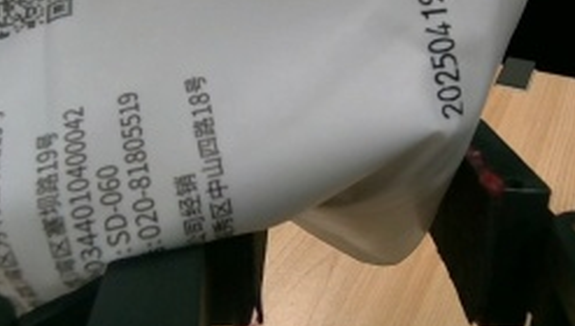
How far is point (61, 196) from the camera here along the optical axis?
5.6 cm

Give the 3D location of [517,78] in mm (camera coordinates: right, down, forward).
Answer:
(163, -60, 350)

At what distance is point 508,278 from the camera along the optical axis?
2.83 inches

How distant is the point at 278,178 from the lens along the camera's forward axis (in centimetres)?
5.6

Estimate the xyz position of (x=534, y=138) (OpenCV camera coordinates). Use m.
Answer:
(0.146, -0.015, 0.295)

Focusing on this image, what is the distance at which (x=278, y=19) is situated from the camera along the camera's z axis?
0.186ft

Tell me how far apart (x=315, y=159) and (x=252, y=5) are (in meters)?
0.02

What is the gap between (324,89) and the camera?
5.5 cm

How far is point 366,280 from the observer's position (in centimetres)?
21.7

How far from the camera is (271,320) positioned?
204 millimetres

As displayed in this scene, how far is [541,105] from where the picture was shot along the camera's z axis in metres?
0.32

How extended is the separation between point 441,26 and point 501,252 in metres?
0.03

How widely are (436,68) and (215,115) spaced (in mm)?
25

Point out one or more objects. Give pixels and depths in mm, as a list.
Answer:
- pouch [157, 50]: 57 mm
